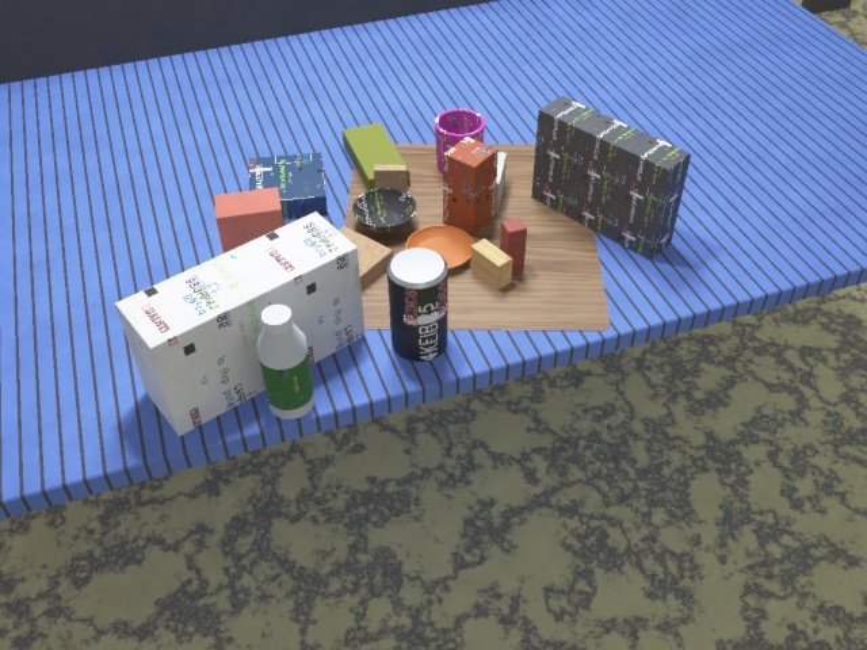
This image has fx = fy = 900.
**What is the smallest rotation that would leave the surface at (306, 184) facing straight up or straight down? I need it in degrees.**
Around 0°.

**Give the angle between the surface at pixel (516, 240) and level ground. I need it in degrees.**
Around 90°.

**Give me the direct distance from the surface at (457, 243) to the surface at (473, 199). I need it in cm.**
Around 6 centimetres.

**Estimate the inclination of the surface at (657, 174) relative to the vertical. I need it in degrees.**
Around 1°.

